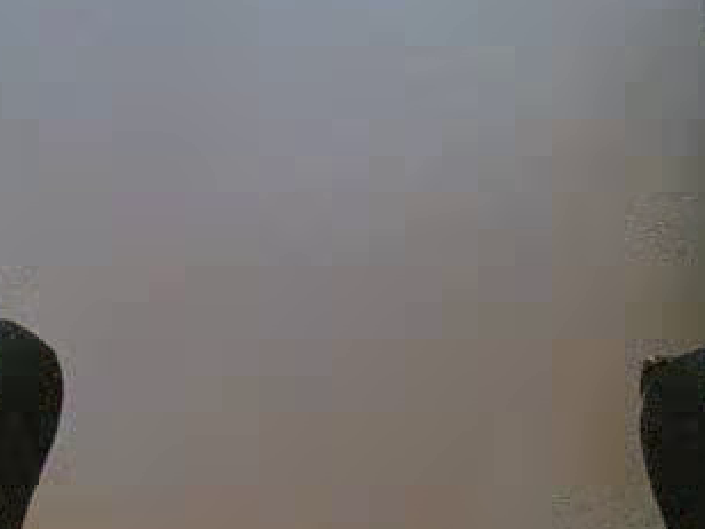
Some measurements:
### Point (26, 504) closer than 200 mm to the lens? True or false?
true

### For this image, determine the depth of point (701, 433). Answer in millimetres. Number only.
94

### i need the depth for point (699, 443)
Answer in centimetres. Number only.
9.4

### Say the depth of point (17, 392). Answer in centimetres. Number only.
8.9

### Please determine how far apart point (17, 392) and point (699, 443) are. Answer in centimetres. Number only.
6.7

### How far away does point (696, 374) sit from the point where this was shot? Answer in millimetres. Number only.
95

